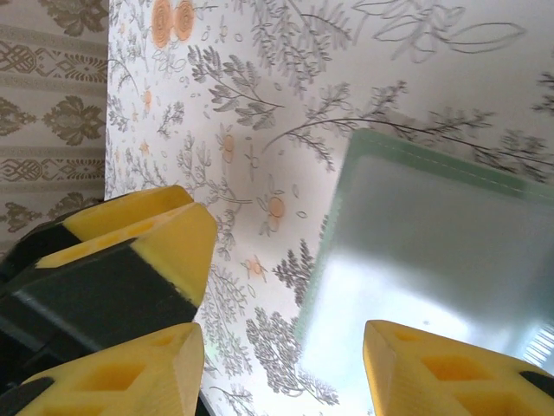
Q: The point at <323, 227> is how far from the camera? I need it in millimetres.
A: Its depth is about 162 millimetres.
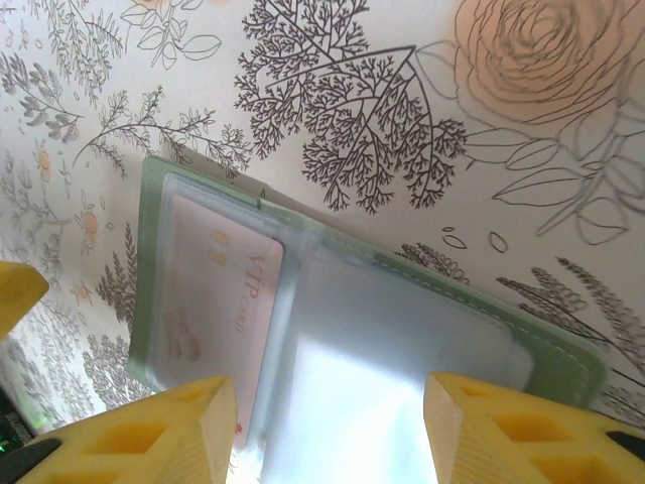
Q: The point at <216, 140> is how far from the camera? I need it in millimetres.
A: Its depth is about 142 millimetres.
